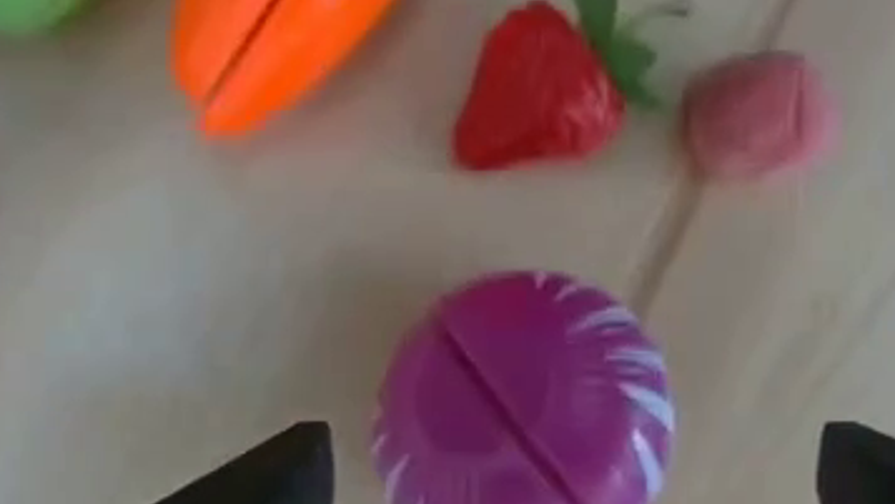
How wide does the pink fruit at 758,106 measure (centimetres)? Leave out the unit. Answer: 3.0
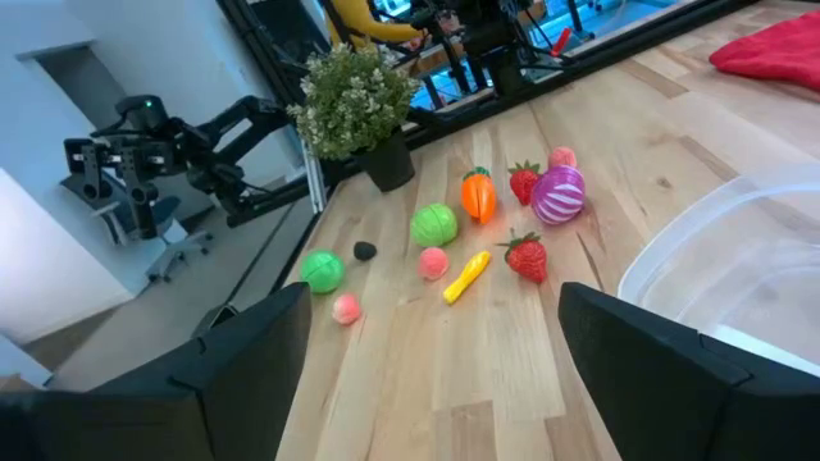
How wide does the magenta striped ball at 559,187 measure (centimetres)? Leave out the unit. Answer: 5.3
